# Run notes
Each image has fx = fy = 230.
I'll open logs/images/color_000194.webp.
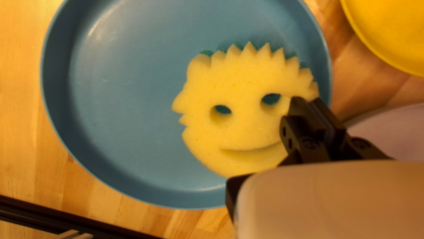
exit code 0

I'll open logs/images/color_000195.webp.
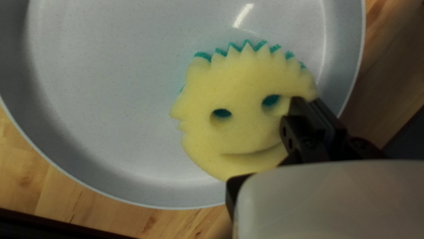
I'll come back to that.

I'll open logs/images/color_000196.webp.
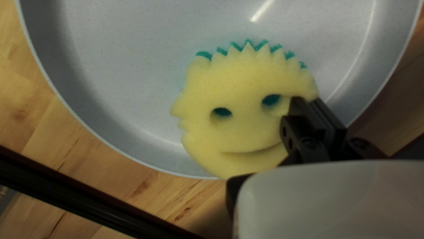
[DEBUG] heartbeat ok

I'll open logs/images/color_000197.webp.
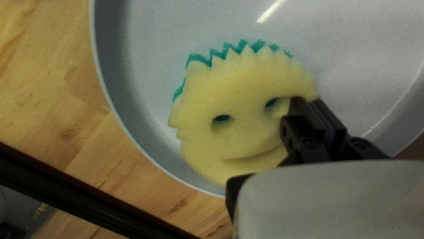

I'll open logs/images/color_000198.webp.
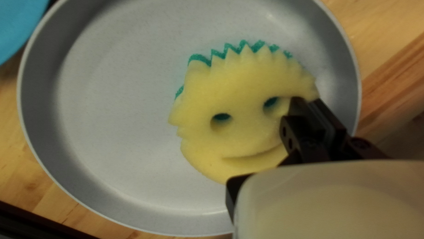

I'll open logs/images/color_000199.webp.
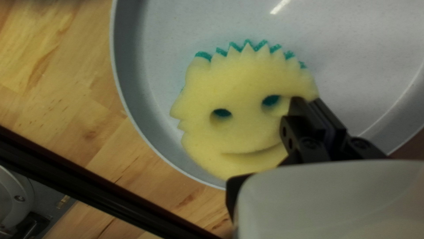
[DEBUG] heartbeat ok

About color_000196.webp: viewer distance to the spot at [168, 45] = 172 mm
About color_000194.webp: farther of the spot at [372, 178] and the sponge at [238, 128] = The sponge at [238, 128]
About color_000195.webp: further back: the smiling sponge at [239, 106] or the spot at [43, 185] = The spot at [43, 185]
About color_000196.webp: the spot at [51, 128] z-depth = 202 mm
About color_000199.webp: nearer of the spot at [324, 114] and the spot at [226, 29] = The spot at [324, 114]
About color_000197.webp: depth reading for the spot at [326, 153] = 105 mm
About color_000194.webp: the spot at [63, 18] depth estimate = 179 mm
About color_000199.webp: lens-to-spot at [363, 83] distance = 193 mm
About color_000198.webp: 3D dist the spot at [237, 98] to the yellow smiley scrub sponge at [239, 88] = 7 mm
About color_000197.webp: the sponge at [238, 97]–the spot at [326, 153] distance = 59 mm
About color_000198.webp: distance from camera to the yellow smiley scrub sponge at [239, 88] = 141 mm
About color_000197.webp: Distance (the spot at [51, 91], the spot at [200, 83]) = 117 mm
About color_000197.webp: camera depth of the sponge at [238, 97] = 144 mm
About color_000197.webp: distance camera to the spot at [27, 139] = 191 mm
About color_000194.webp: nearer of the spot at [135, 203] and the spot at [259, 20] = The spot at [259, 20]
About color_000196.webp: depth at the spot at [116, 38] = 167 mm
